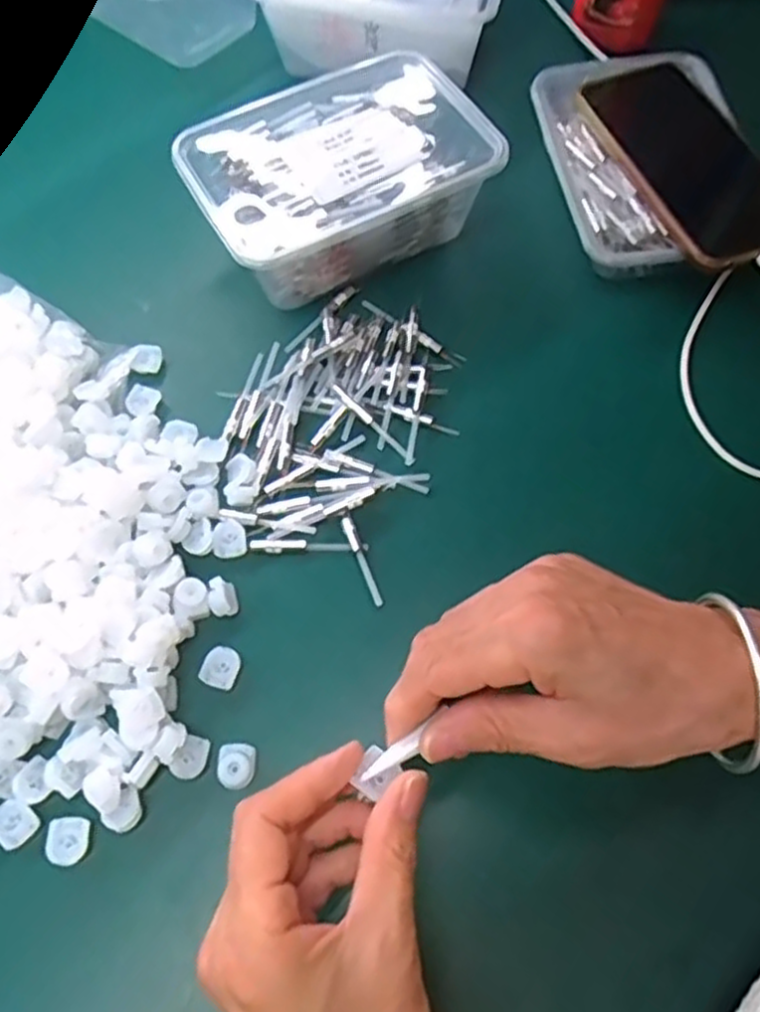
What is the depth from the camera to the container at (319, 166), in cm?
44.8
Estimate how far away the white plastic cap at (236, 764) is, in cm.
33.3
